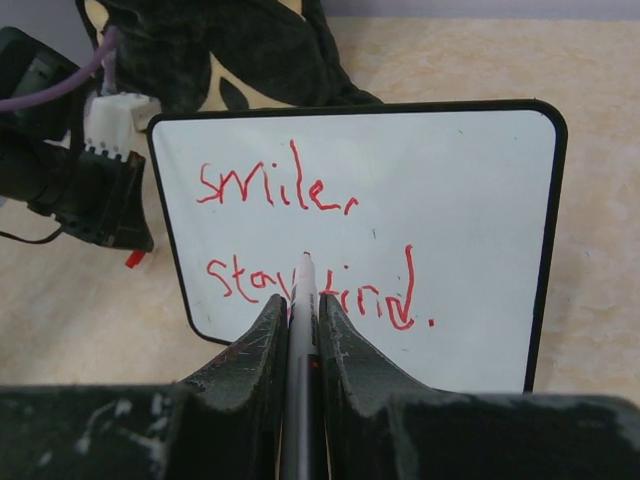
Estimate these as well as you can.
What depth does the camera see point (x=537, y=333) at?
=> 280 millimetres.
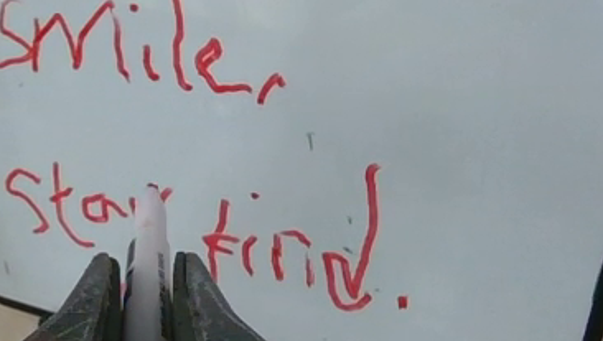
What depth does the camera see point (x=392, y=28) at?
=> 252 millimetres.
